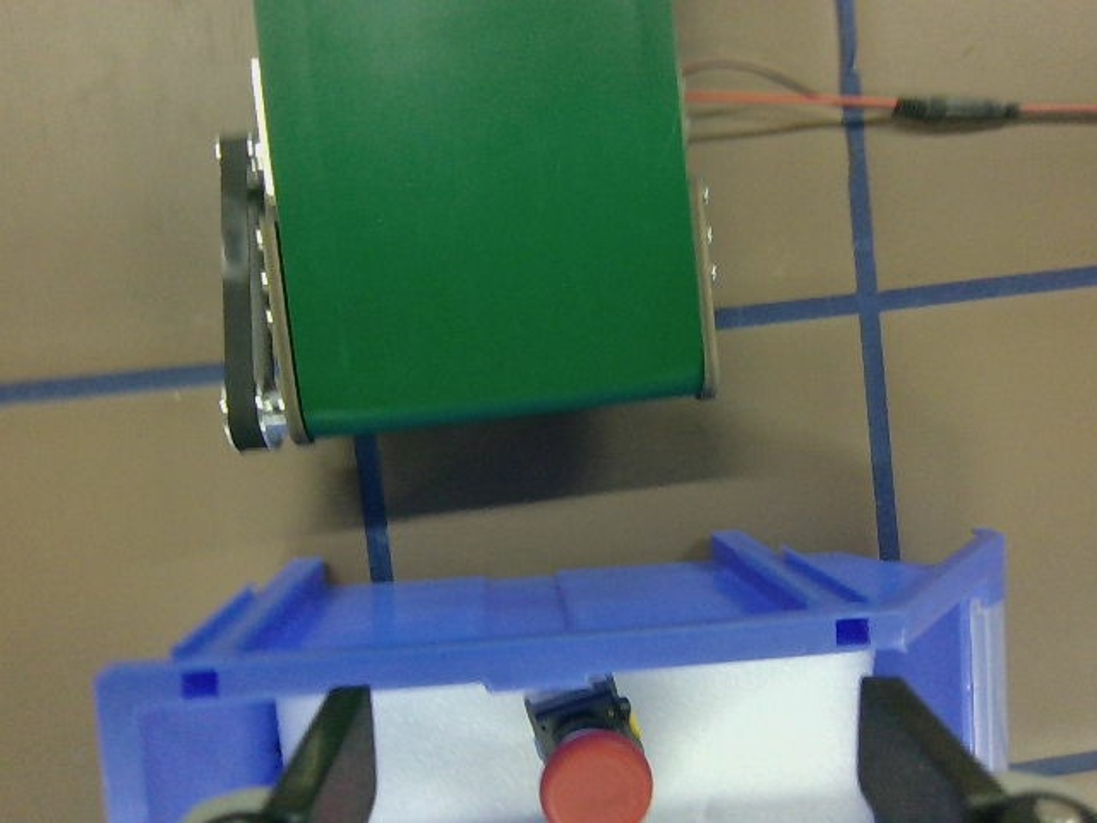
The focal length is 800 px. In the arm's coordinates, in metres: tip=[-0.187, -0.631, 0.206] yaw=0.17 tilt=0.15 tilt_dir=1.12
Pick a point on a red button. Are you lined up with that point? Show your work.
Red button: pixel (595, 780)
Where the gripper would land: (540, 543)
Gap right in the picture ≈ 0.012 m
Gap up in the picture ≈ -0.069 m
Picture right, in the arm's axes = (cos(yaw), sin(yaw)) = (cos(0.17), sin(0.17)) = (0.986, 0.169)
Picture up, in the arm's axes = (-sin(yaw), cos(yaw)) = (-0.169, 0.986)
Move = gap right * picture right + gap up * picture up = 0.012 * (0.986, 0.169) + (-0.069) * (-0.169, 0.986) = (0.023, -0.066) m
Goal = tip + move = (-0.187, -0.631) + (0.023, -0.066) = (-0.164, -0.697) m
Length of the move = sqrt(0.023^2 + (-0.066)^2) = 0.070 m
Lined up (within 0.02 m)? 0.070 >= 0.02, so no
